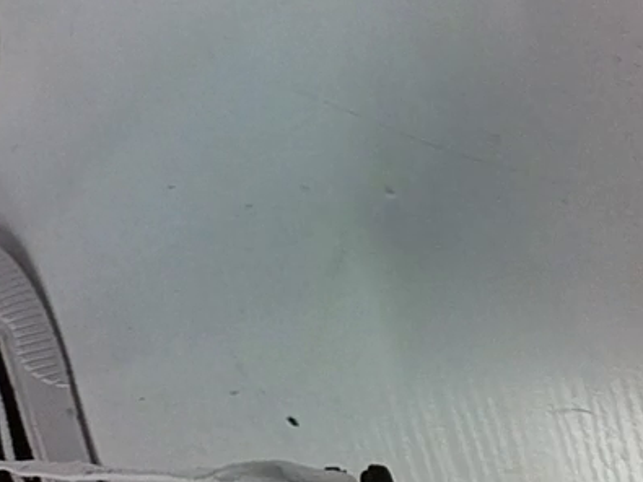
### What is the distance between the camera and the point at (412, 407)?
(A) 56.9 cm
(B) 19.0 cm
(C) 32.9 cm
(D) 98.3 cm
(B) 19.0 cm

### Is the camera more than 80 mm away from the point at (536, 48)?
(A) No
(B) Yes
(B) Yes

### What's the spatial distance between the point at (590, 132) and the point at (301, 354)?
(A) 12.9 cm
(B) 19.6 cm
(A) 12.9 cm

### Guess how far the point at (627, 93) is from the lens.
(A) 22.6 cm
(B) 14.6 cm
(B) 14.6 cm

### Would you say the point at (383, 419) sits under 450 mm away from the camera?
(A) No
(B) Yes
(B) Yes

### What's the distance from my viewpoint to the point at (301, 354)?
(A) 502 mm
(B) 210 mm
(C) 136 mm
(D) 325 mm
(B) 210 mm

